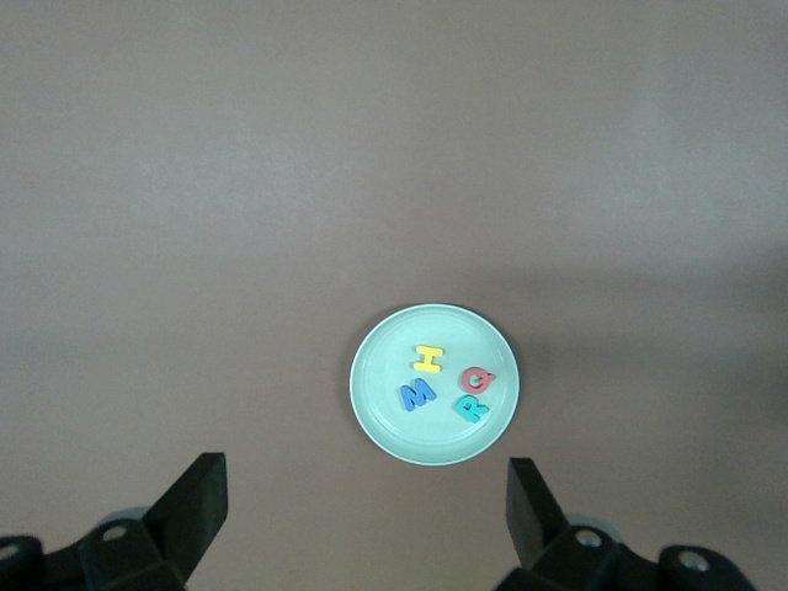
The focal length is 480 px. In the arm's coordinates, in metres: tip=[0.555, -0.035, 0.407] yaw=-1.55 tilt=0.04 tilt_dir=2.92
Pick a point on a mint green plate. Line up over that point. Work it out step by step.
Mint green plate: at (436, 434)
Spot straight below the gripper: (392, 313)
Error right in the image ≈ 0.051 m
Error up in the image ≈ -0.156 m
Image right, in the arm's axes = (cos(yaw), sin(yaw)) = (cos(-1.55), sin(-1.55)) = (0.021, -1.000)
Image up, in the arm's axes = (-sin(yaw), cos(yaw)) = (1.000, 0.021)
Move = error right × image right + error up × image up = 0.051 × (0.021, -1.000) + (-0.156) × (1.000, 0.021) = (-0.155, -0.054) m
New position = tip + move = (0.555, -0.035) + (-0.155, -0.054) = (0.400, -0.089) m
Length of the move = √((-0.155)² + (-0.054)²) = 0.164 m
Lined up already (within 0.02 m)? 0.164 ≥ 0.02, so no
